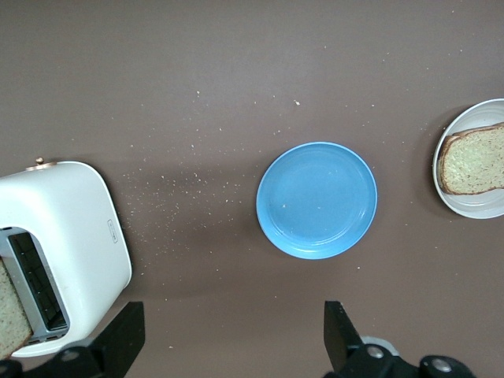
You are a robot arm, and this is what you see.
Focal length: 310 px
(1) To slide the toaster at <65, 257> away from the centre of the photo, which side of it should you push on, left or right?
Solution: right
(2) Does nudging the toaster at <65, 257> toward the right edge of the picture mean closing in on the bread slice at <471, 157> sideways?
Solution: yes
(3) For someone behind the camera facing the same way, is the bread slice at <471, 157> on their right-hand side?
Solution: yes
(4) If the picture were flipped upside down, would the bread slice at <471, 157> be below the toaster at <65, 257>?
Solution: yes
